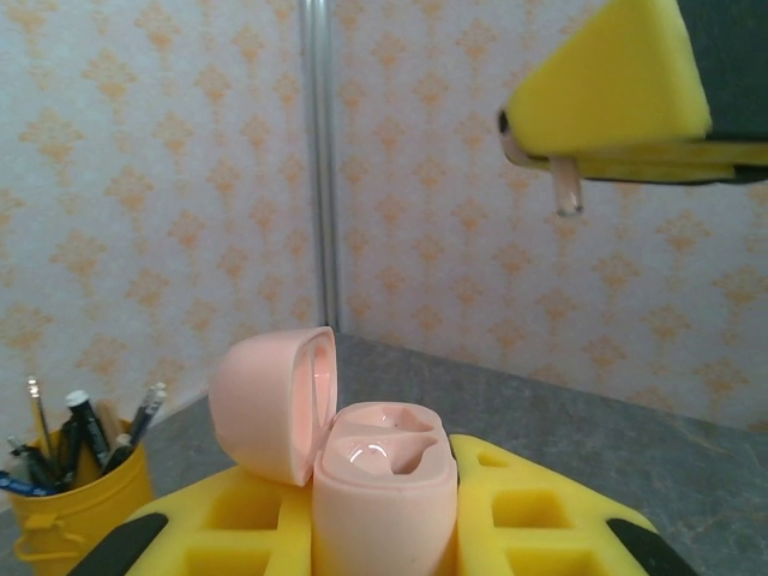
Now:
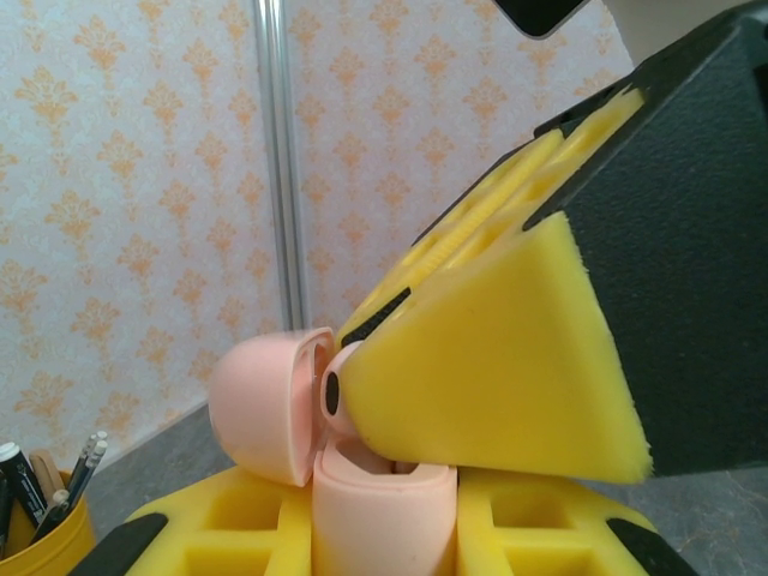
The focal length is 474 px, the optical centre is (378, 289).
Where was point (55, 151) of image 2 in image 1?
[116, 129]
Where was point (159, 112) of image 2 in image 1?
[208, 93]
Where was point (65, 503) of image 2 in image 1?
[128, 444]
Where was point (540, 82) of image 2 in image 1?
hidden
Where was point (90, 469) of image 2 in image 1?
[150, 416]
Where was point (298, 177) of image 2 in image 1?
[336, 158]
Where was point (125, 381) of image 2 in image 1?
[171, 347]
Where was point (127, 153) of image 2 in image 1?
[179, 131]
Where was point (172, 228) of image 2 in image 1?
[217, 205]
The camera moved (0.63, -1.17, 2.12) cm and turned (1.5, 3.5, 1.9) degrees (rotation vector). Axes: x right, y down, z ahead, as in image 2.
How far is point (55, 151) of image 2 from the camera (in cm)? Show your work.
Match in image 1: (116, 129)
Lens distortion: small
Corrected for the turn = (116, 129) rotated by (-1.5, -3.5, -1.9) degrees = (74, 147)
Disparity in x = 74 - 55 = 19 px
Pixels from centre = 74 - 378 = -304 px
Depth = (focal length · move right - pixels from centre · move ahead) / disparity = (474 · 0.63 - (-304) · 2.12) / 19 = (298.62 - (-644.48)) / 19 = 943.1 / 19 = 49.6 cm
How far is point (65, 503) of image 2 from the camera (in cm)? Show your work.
Match in image 1: (128, 444)
Lens distortion: small
Corrected for the turn = (128, 444) rotated by (-1.5, -3.5, -1.9) degrees = (93, 473)
Disparity in y = 473 - 503 = -30 px
Pixels from centre = 473 - 289 = 184 px
Depth = (focal length · move down - pixels from centre · move ahead) / disparity = (474 · (-1.17) - 184 · 2.12) / (-30) = (-554.58 - 390.08) / (-30) = -944.66 / (-30) = 31.5 cm
